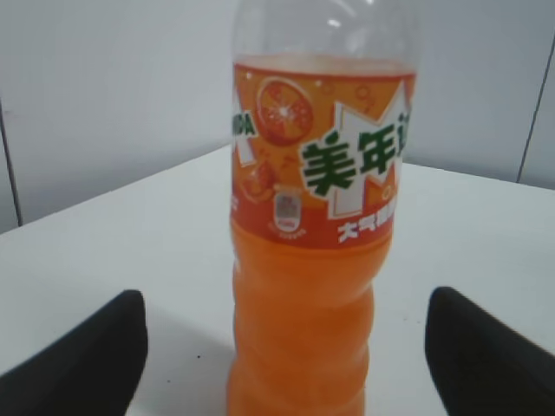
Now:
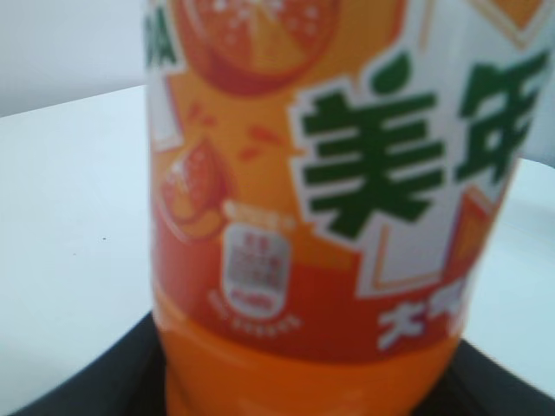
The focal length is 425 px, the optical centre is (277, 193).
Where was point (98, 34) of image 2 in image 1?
[185, 110]
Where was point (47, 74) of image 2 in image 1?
[139, 155]
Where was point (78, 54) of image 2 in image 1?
[167, 131]
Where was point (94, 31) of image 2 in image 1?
[181, 109]
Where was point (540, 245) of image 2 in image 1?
out of view
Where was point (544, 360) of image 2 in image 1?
out of view
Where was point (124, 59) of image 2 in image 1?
[209, 130]
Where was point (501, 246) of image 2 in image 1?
out of view
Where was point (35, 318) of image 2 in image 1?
out of view
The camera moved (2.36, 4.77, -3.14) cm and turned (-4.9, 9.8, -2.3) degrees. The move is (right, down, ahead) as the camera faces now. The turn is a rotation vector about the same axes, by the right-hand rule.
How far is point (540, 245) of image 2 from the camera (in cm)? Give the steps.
In image 1: out of view, so can't triangulate
Depth by eye ~ 40.9 cm
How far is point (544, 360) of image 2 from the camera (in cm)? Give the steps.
In image 1: out of view, so can't triangulate
Depth by eye ~ 27.6 cm
